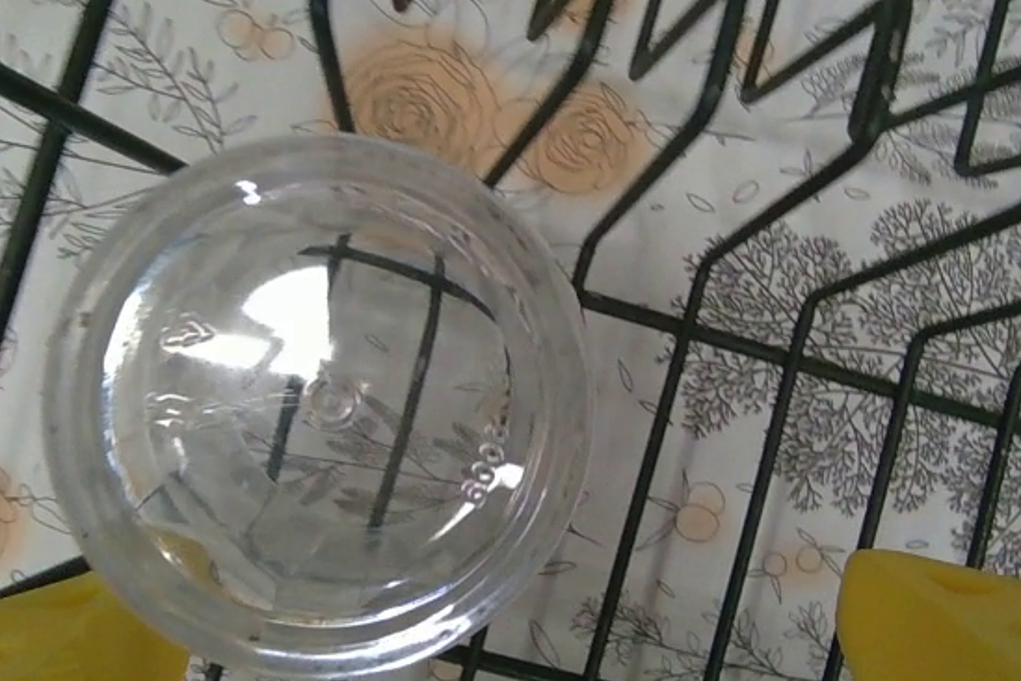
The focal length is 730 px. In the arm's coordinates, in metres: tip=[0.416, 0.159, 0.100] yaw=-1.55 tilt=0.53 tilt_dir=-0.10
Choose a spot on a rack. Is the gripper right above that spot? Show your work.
Rack: pixel (478, 659)
Going straight down, the gripper lands at: (488, 491)
Gap right in the image ≈ -0.003 m
Gap up in the image ≈ -0.039 m
Image right, in the arm's axes = (cos(yaw), sin(yaw)) = (cos(-1.55), sin(-1.55)) = (0.021, -1.000)
Image up, in the arm's axes = (-sin(yaw), cos(yaw)) = (1.000, 0.021)
Move = gap right × image right + gap up × image up = -0.003 × (0.021, -1.000) + (-0.039) × (1.000, 0.021) = (-0.039, 0.002) m
Goal = tip + move = (0.416, 0.159) + (-0.039, 0.002) = (0.377, 0.161) m
Length of the move = √((-0.039)² + 0.002²) = 0.039 m
Lined up (within 0.02 m)? 0.039 ≥ 0.02, so no
